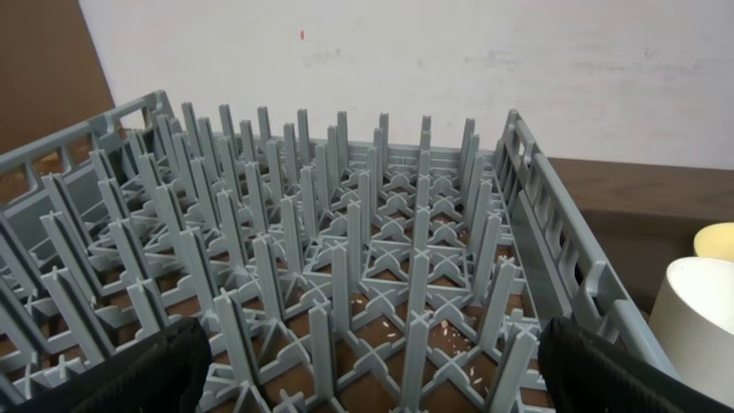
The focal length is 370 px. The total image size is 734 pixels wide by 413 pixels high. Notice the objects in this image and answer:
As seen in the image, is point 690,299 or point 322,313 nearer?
point 322,313

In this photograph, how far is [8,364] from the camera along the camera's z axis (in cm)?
25.8

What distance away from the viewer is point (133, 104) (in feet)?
1.55

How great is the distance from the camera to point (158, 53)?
1.929 feet

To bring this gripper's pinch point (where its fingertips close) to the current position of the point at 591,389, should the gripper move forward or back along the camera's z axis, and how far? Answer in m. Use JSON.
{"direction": "back", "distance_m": 0.020}

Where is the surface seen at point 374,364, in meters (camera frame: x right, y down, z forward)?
(0.003, 0.106, 0.250)

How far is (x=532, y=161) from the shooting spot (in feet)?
1.17

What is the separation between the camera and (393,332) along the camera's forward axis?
0.29 m

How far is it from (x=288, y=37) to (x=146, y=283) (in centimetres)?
44.9

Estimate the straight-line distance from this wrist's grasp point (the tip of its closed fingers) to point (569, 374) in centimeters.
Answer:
4.7

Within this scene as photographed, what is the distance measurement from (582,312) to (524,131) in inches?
8.90

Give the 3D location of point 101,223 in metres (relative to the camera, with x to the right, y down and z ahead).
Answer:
(-0.283, 0.017, 0.389)

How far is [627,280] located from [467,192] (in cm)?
17.8

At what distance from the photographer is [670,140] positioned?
1.830 feet

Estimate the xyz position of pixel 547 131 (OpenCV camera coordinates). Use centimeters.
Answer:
(27.5, -11.8, 57.6)

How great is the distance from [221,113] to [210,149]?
5.5 cm

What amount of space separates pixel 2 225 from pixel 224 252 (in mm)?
166

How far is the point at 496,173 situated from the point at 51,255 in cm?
48.7

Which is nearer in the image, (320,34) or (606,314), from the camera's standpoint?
(606,314)

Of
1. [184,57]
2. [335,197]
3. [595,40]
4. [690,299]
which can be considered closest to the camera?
[690,299]

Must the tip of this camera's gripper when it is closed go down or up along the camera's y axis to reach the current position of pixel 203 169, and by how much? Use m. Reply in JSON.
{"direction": "up", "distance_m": 0.074}

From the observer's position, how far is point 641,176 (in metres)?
0.54

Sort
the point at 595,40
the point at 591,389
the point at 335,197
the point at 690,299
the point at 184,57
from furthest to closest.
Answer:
the point at 184,57, the point at 595,40, the point at 335,197, the point at 690,299, the point at 591,389

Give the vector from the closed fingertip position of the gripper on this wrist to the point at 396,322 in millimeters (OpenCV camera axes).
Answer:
(21, 56, 195)

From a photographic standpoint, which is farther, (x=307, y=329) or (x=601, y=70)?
(x=601, y=70)

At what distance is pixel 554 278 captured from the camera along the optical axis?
0.27 m

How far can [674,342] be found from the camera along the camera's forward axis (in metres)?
0.22
